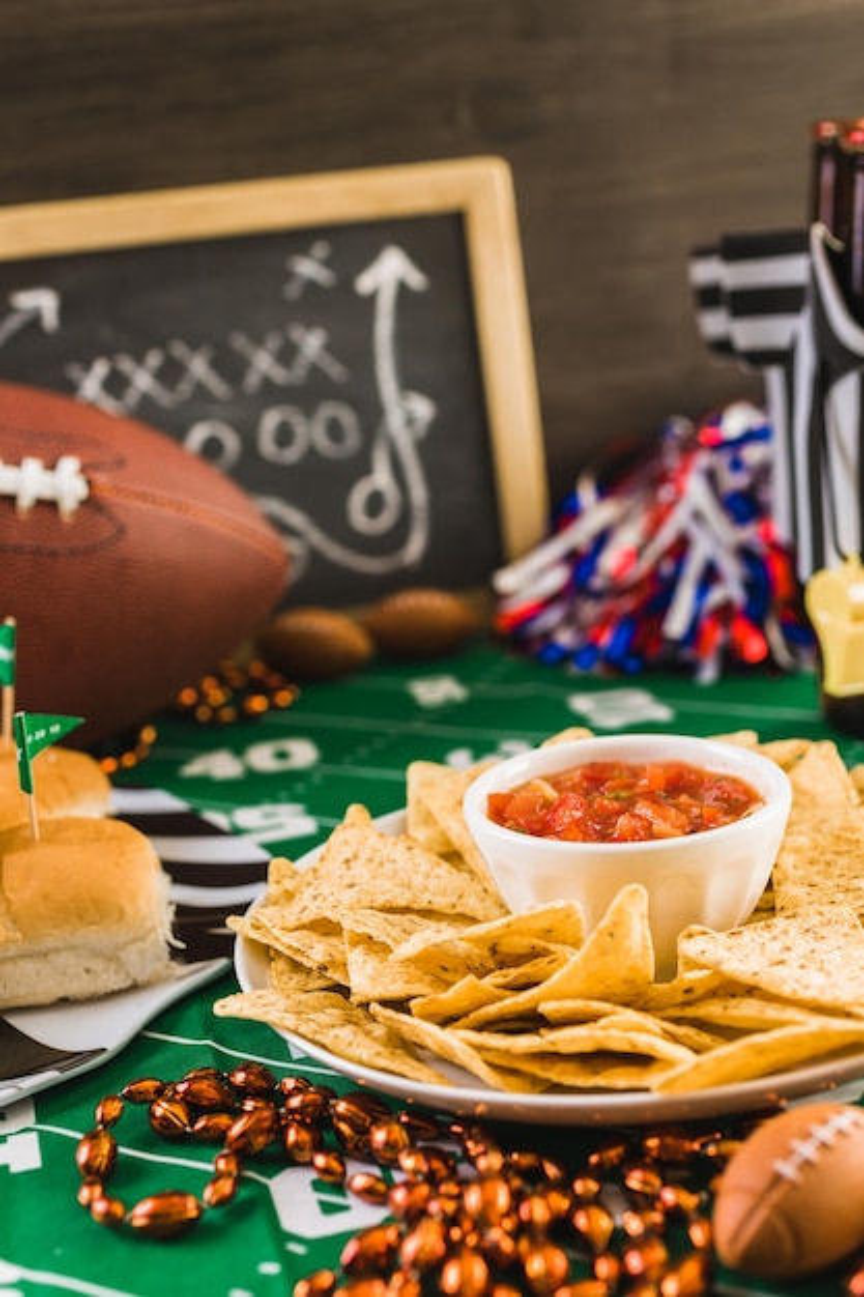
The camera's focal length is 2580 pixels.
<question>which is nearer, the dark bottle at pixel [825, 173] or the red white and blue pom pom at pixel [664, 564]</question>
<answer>dark bottle</answer>
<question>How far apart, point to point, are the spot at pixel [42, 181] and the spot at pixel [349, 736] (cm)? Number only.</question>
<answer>37.1</answer>
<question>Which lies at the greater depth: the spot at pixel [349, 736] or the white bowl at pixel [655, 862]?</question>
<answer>spot at pixel [349, 736]</answer>
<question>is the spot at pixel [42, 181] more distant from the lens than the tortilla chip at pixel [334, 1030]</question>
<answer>Yes</answer>
